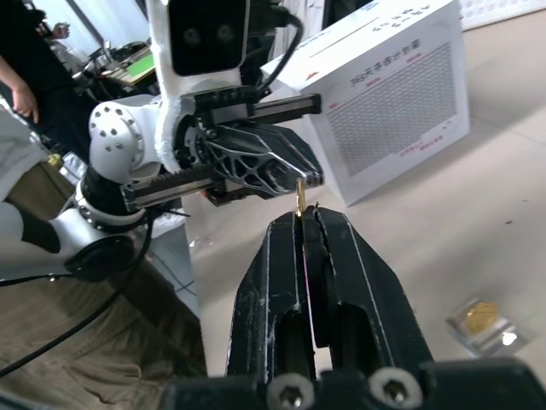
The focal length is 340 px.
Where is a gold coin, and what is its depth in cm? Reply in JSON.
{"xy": [482, 315], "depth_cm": 24.7}
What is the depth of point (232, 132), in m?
0.166
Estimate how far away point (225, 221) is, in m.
0.471
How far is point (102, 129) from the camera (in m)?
0.266
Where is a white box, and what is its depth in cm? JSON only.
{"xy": [386, 67], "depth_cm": 30.3}
